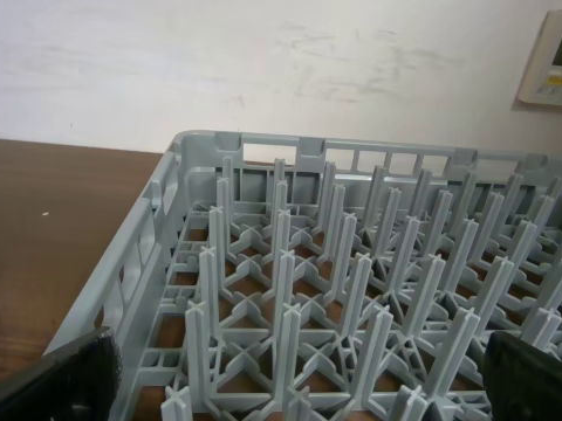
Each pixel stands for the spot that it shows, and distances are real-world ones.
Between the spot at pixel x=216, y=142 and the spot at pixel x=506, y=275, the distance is 32 cm.
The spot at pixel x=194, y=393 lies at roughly 24 cm from the camera.
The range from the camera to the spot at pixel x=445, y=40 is 53 cm.
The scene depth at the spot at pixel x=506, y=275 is 27 cm.
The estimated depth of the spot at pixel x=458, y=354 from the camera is 24 cm.
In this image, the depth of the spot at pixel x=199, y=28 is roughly 54 cm.
